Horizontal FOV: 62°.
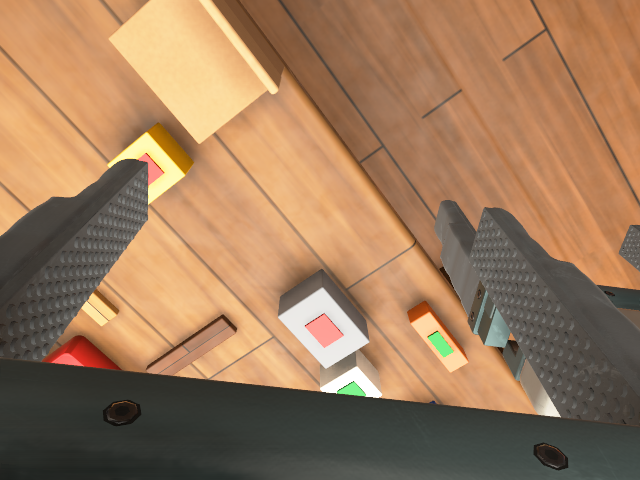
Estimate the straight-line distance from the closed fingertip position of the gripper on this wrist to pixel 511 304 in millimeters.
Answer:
80

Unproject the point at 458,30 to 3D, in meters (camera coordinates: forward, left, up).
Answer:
(1.292, -0.337, 0.510)

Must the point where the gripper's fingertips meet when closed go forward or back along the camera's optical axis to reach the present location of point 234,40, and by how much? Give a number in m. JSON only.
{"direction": "forward", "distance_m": 0.188}

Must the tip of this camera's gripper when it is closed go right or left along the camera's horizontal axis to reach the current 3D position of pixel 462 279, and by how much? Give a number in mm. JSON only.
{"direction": "right", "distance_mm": 81}

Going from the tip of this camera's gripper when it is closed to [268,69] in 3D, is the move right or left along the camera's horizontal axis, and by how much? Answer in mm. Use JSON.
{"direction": "left", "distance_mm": 40}

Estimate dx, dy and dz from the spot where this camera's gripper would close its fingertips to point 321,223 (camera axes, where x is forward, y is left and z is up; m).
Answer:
(0.445, -0.004, 0.010)

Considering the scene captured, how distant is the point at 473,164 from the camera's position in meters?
1.432

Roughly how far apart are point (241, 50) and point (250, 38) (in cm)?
6.0

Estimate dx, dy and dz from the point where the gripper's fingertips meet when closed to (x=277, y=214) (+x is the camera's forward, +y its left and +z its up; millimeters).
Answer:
(439, 50, 20)

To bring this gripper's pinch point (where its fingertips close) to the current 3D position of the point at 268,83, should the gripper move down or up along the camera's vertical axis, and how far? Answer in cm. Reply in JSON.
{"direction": "up", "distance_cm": 11.0}

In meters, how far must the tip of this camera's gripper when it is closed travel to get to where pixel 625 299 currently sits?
0.150

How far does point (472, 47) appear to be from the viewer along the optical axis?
1308mm

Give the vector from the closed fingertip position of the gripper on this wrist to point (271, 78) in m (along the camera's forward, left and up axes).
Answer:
(0.202, 0.036, 0.114)

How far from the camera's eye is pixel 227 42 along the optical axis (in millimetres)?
471

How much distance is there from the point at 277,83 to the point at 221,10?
0.219 feet

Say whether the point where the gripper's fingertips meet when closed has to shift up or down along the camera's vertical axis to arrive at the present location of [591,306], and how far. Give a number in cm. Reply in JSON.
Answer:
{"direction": "down", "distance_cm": 2.8}

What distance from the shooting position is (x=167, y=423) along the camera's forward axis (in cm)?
6.9

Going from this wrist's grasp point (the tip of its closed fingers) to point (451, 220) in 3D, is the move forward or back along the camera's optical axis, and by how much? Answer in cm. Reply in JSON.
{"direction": "forward", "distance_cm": 13.4}

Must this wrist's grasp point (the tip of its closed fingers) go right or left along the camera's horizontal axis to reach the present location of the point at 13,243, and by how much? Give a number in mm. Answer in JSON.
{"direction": "left", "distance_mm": 72}

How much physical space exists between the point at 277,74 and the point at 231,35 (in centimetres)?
7.4
